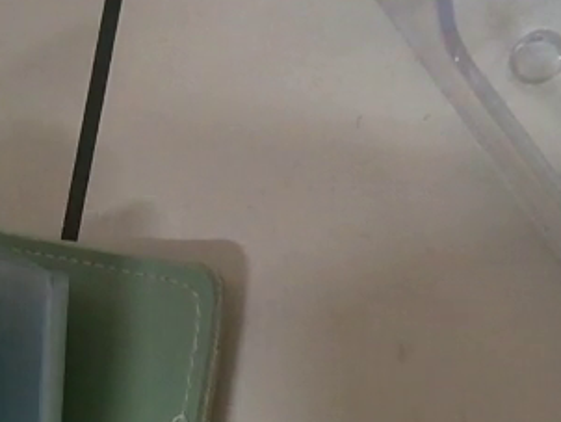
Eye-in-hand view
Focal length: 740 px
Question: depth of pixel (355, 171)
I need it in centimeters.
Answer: 11.5 cm

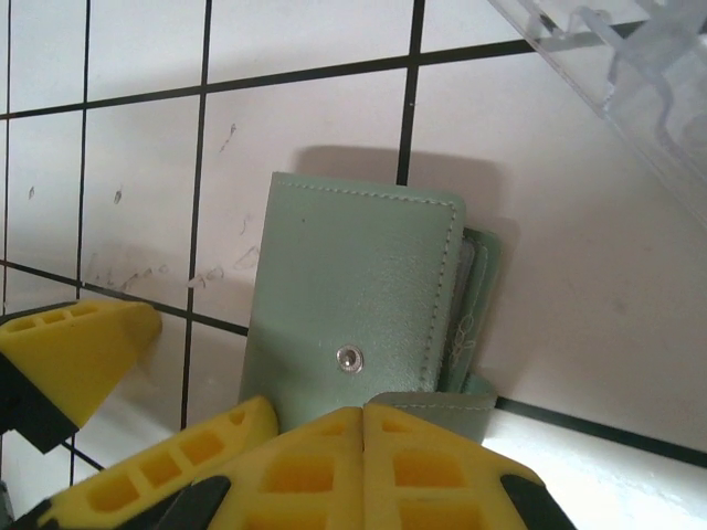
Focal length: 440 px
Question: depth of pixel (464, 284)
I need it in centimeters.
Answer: 12.5 cm

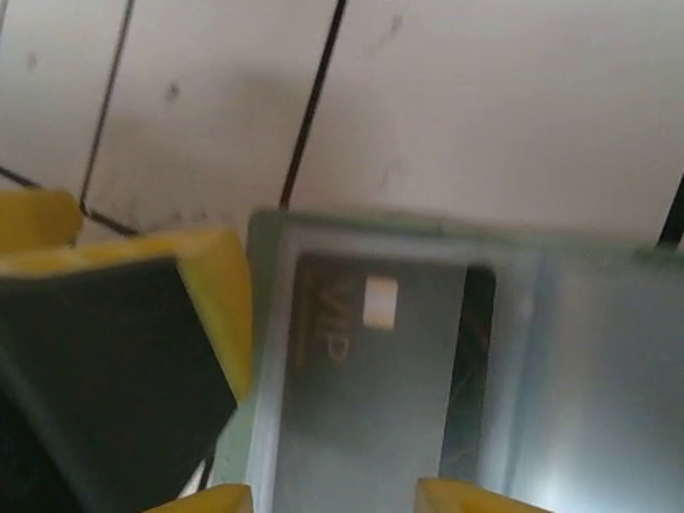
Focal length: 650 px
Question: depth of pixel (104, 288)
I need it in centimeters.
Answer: 10.7 cm

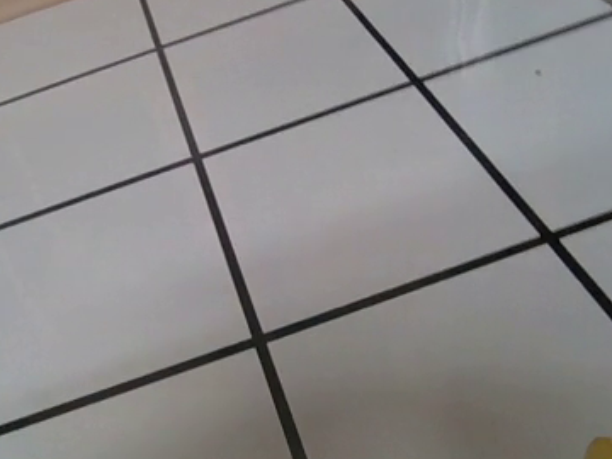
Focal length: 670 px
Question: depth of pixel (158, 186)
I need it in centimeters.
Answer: 27.4 cm

